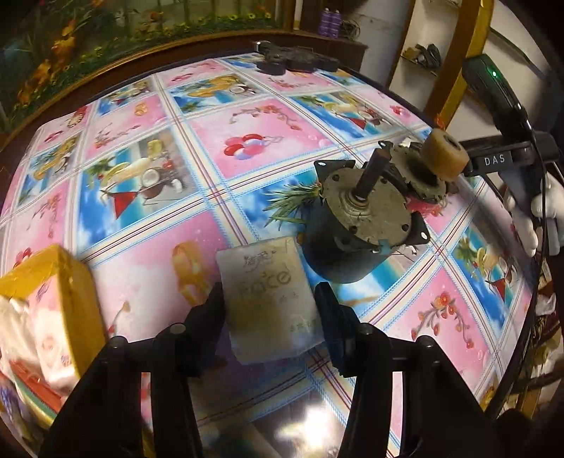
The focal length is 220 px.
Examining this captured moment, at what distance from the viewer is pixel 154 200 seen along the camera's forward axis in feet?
0.55

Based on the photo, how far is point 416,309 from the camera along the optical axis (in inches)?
5.19

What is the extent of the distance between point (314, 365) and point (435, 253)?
5.81 inches

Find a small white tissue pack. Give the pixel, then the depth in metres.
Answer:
[270, 299], 0.097 metres

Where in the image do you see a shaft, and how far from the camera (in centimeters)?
[371,175], 8.9 centimeters

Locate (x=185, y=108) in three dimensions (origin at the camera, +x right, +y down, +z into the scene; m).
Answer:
(-0.119, -0.171, 0.252)

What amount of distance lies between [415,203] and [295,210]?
94mm

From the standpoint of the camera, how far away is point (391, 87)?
0.96 meters

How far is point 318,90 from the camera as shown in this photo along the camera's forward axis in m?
0.31

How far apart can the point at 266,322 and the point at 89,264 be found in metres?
0.15

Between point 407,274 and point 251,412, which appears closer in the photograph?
point 251,412

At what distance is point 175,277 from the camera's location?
0.14 metres

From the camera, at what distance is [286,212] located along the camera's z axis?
0.17 metres

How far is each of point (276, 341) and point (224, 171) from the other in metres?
0.15

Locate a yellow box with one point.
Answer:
[63, 303]

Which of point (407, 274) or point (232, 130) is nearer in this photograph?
point (407, 274)

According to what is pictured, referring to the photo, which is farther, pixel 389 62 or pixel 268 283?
pixel 389 62

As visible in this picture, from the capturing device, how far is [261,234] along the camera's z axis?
158 mm

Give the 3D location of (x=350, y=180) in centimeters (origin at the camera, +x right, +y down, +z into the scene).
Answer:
(4.5, -2.9, 11.6)

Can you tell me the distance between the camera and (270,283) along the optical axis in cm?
10.1
